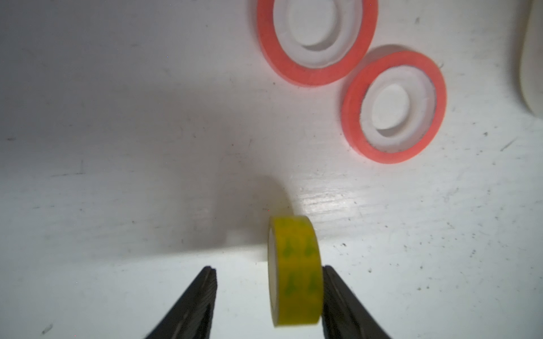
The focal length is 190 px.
Which one's nearer, point (460, 195) or point (101, 117)?
Point (101, 117) is the nearer one.
So how far is point (346, 53) from point (250, 18)? In mm, please.
About 47 mm.
For this image, is point (494, 101) less than 70 mm away from the camera? Reply YES or NO.
NO
What is the distance between the camera and point (250, 18)? In mm, please.
Roughly 87 mm.
